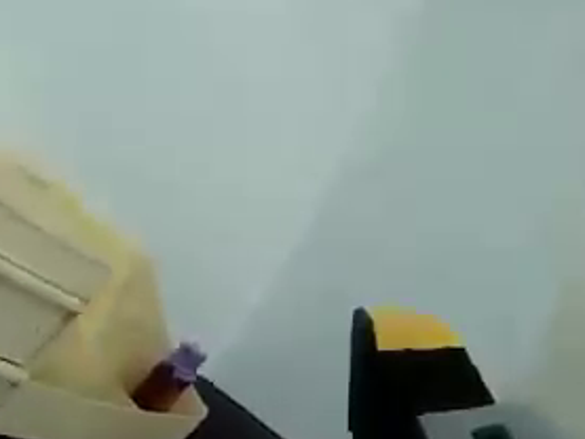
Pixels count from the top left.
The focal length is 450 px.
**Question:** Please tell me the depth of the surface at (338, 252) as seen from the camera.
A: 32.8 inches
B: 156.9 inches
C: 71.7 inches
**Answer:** A: 32.8 inches

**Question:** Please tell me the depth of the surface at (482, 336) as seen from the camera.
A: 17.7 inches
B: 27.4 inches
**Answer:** B: 27.4 inches

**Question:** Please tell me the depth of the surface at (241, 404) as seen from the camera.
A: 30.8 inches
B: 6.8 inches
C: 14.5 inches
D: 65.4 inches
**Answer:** A: 30.8 inches

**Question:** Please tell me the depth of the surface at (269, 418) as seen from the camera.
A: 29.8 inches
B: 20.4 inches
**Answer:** A: 29.8 inches

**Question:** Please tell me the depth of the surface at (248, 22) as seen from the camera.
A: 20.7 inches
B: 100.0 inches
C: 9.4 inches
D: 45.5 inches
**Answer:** A: 20.7 inches

